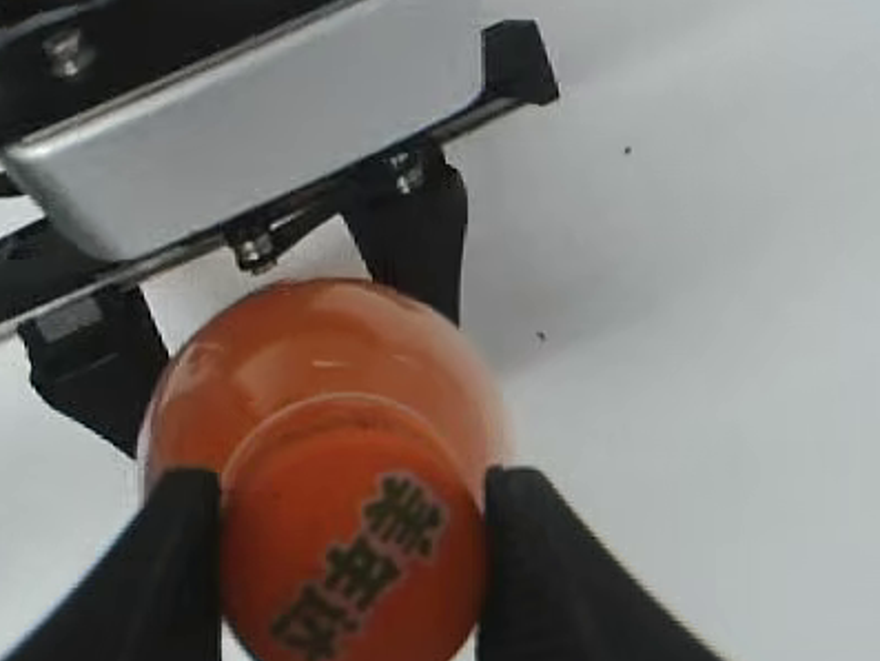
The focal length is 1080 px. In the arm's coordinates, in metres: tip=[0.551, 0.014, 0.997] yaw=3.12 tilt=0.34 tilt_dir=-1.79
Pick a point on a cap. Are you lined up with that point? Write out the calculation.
Cap: pixel (351, 575)
Spot straight below the gripper: (356, 555)
Offset right in the picture ≈ -0.002 m
Offset up in the picture ≈ 0.002 m
Picture right, in the arm's axes = (cos(yaw), sin(yaw)) = (cos(3.12), sin(3.12)) = (-1.000, 0.022)
Picture up, in the arm's axes = (-sin(yaw), cos(yaw)) = (-0.022, -1.000)
Move = offset right · picture right + offset up · picture up = -0.002 · (-1.000, 0.022) + 0.002 · (-0.022, -1.000) = (0.002, -0.002) m
New position = tip + move = (0.551, 0.014) + (0.002, -0.002) = (0.553, 0.012) m
Length of the move = √(0.002² + (-0.002)²) = 0.003 m
Lined up (within 0.02 m)? 0.003 < 0.02, so yes
